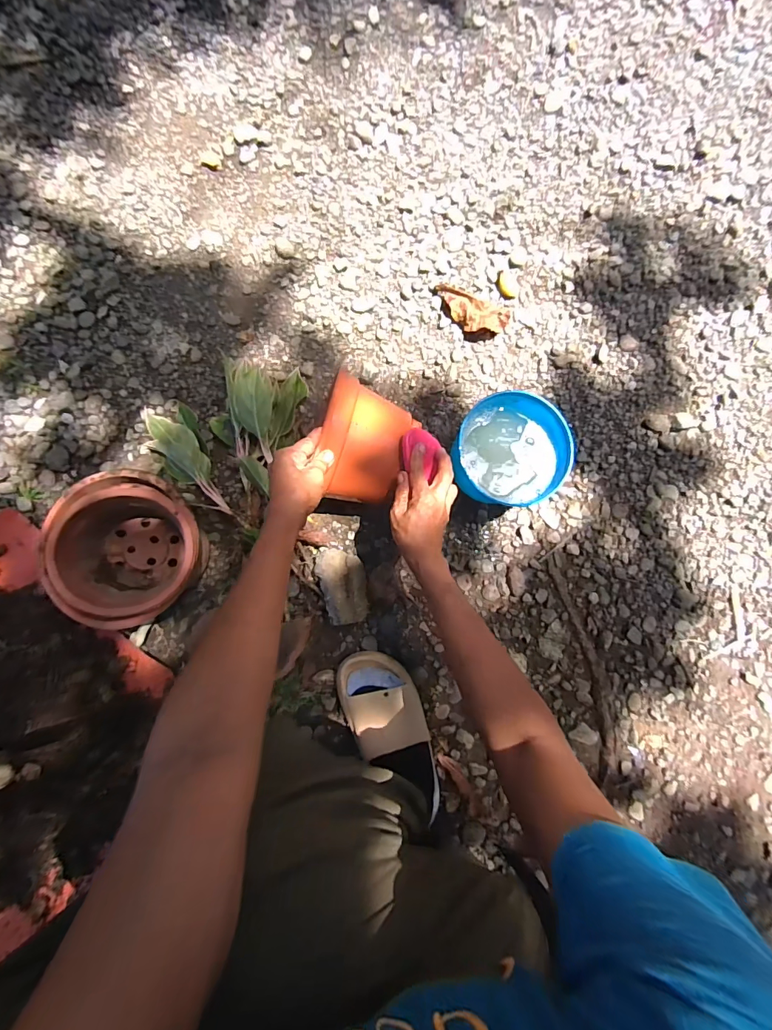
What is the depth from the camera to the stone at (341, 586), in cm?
64.6
